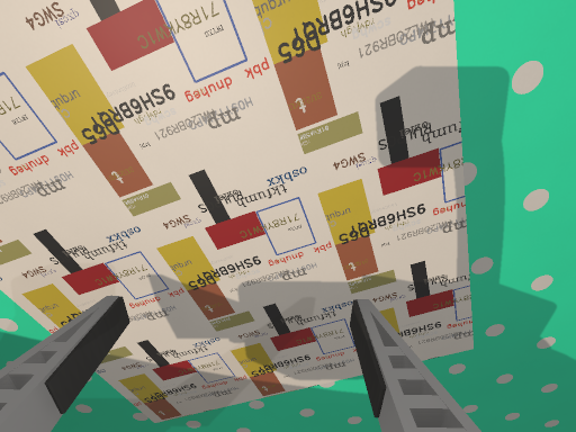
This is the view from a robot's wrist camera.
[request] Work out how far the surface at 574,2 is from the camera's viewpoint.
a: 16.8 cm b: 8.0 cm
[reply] b
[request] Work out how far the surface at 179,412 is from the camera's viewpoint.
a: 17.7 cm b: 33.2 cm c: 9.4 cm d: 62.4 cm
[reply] a
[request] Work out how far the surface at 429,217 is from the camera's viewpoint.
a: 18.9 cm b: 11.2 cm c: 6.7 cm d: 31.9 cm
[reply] b
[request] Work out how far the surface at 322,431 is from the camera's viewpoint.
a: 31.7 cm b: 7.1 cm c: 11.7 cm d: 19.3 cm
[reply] d
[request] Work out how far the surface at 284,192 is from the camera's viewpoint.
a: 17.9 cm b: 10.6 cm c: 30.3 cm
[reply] b
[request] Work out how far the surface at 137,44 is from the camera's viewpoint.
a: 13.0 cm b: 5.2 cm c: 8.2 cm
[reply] c
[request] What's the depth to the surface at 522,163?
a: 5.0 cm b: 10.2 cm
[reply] b
